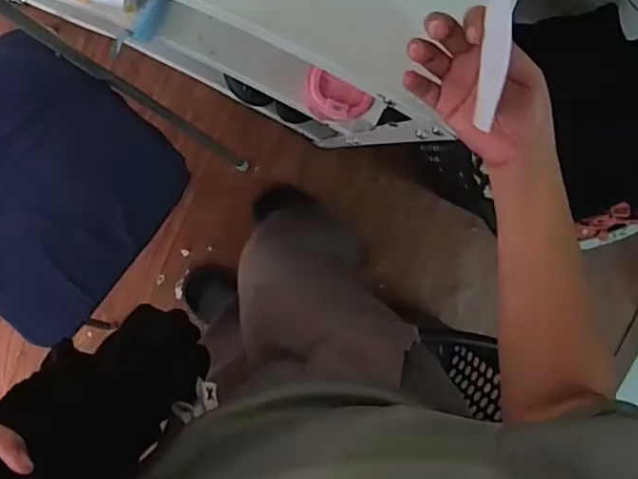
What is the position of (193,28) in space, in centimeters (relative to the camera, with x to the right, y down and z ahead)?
(-16.2, -29.7, 77.1)

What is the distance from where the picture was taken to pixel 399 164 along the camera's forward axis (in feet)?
4.11

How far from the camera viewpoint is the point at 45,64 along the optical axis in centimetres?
75.2

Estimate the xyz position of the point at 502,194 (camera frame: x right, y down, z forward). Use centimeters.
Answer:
(13.5, -3.4, 41.2)

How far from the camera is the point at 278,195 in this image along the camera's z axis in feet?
3.95

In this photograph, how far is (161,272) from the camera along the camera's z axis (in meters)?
1.17

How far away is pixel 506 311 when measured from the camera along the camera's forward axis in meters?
0.40

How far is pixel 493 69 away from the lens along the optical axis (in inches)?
14.15

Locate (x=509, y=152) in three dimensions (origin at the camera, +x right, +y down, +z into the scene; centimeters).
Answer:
(14.0, -6.3, 40.7)

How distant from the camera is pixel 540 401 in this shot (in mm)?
366

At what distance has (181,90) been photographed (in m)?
1.15

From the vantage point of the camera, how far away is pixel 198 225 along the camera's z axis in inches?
46.37
